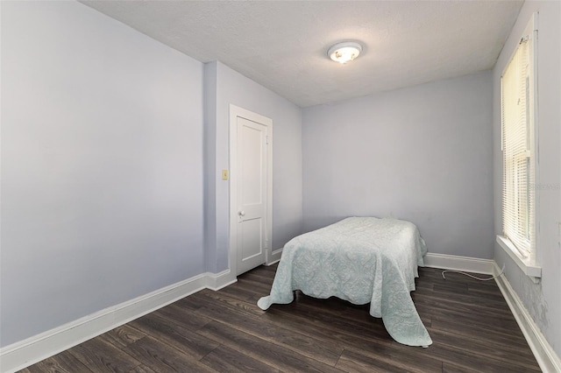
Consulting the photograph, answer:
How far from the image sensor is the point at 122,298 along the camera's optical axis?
2227 millimetres

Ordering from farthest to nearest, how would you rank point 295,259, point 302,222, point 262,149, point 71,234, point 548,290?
point 302,222 > point 262,149 > point 295,259 > point 71,234 > point 548,290

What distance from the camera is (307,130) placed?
4.58 meters

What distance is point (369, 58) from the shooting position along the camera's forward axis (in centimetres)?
284

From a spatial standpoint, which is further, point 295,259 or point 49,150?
point 295,259

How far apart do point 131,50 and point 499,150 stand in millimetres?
3776

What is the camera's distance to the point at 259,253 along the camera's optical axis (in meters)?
3.65

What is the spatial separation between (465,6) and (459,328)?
8.13 ft

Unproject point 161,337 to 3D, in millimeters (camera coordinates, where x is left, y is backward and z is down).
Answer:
(892, -1982, 1135)

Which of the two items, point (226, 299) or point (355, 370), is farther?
point (226, 299)

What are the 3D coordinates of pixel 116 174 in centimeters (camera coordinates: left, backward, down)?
(136, -219, -10)

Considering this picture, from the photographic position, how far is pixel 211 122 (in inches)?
115

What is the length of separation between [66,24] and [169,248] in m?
1.97

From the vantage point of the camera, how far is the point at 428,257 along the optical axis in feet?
11.7

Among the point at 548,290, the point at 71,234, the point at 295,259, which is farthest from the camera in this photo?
the point at 295,259

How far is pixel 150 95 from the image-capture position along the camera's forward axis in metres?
2.45

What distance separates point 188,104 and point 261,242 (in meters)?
1.99

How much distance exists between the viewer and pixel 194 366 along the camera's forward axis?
1.66 m

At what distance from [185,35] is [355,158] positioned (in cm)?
282

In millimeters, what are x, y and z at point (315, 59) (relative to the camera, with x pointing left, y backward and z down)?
(-378, -2881, -1382)

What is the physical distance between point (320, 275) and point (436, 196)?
2224mm

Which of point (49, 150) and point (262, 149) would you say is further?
point (262, 149)

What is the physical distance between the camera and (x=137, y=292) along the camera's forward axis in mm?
2334
